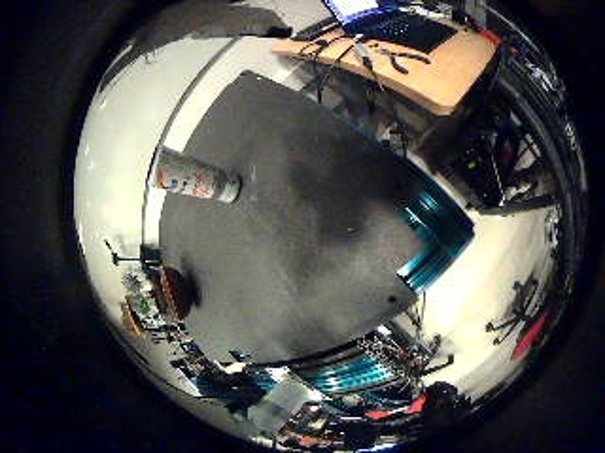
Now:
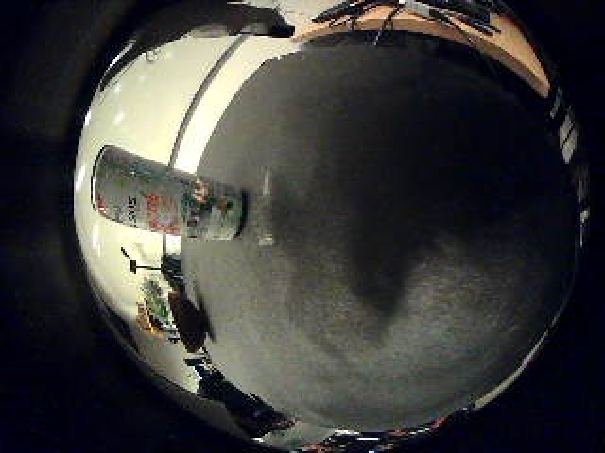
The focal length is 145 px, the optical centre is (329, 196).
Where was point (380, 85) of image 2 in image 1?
[305, 129]
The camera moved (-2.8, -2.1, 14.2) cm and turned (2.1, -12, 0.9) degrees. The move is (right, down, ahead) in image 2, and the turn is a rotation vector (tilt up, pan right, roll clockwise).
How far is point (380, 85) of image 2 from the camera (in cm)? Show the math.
In image 1: (305, 129)
Lens distortion: too large to triangulate
Depth by eye ~ 8.0 cm
